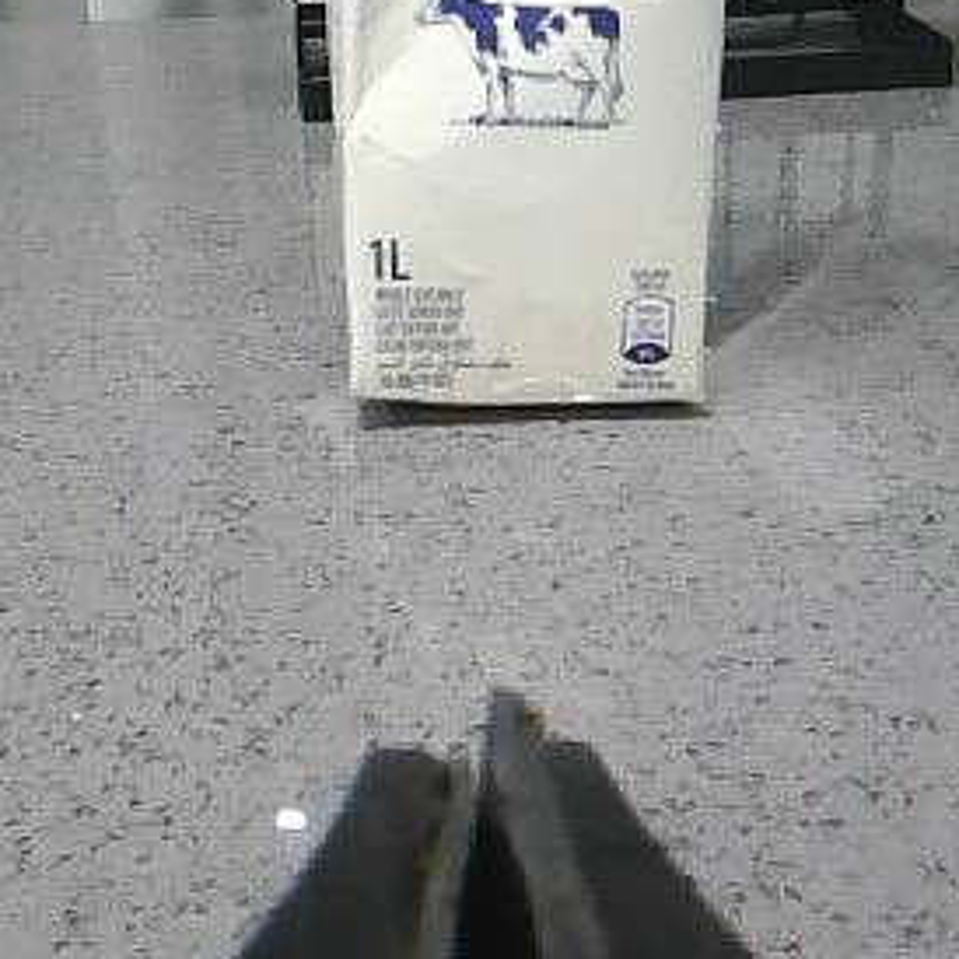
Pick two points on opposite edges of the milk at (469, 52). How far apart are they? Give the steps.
Actual size ≈ 7.3 cm
Endpoints: (334, 52), (719, 52)
Size in pixels = 719 − 334 = 385 px
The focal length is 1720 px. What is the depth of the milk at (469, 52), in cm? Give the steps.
Distance from the camera = focal length × actual size / size in pixels = 1720 × 7.3 / 385 = 32.6 cm
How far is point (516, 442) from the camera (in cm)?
35.4
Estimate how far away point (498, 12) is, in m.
0.323
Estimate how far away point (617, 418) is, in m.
0.363
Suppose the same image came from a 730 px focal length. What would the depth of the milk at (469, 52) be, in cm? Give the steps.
Distance from the camera = focal length × actual size / size in pixels = 730 × 7.3 / 385 = 13.8 cm
